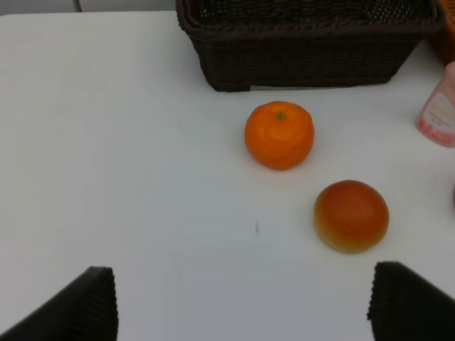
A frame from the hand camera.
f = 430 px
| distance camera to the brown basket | 443 mm |
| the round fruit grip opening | 60 mm |
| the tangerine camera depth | 412 mm |
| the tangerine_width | 67 mm |
